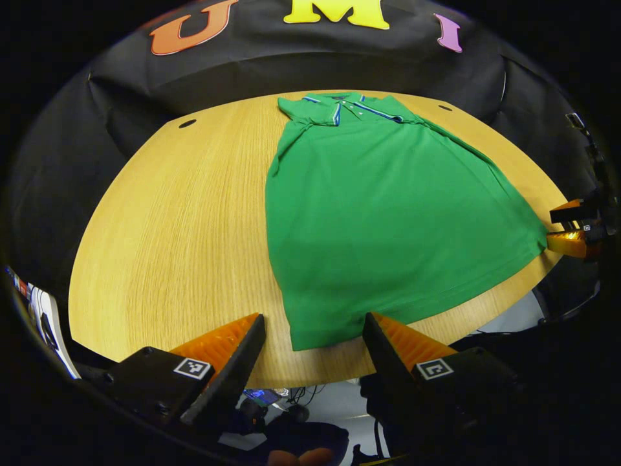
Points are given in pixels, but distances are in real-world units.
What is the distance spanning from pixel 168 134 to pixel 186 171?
27.9 cm

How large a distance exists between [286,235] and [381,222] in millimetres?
82

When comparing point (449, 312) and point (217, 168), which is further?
point (217, 168)

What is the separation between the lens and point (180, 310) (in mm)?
137

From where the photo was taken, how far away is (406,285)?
0.14 m

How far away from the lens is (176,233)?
0.18m

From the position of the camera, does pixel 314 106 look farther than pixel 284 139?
Yes

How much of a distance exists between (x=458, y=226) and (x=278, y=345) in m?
0.20

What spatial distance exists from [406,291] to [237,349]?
124mm

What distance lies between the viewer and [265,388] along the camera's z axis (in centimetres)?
10.3

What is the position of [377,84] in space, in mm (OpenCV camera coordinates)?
(219, -577, 503)

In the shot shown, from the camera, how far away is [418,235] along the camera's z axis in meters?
0.16

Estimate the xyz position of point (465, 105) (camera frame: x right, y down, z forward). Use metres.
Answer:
(0.573, -0.553, 0.462)

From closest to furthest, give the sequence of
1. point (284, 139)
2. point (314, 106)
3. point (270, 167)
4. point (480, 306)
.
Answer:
point (480, 306), point (270, 167), point (284, 139), point (314, 106)

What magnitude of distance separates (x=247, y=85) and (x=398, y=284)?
69.2 cm

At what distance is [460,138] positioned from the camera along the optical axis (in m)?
0.30

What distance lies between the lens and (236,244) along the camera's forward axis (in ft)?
0.57

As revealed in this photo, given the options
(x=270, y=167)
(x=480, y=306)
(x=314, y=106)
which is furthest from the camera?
(x=314, y=106)

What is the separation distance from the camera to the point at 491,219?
0.541 ft

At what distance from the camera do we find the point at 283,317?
0.14 meters

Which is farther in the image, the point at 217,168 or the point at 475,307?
the point at 217,168

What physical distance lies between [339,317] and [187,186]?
0.24 m

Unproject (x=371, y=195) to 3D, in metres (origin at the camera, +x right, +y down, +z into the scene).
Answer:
(0.058, -0.041, 0.190)
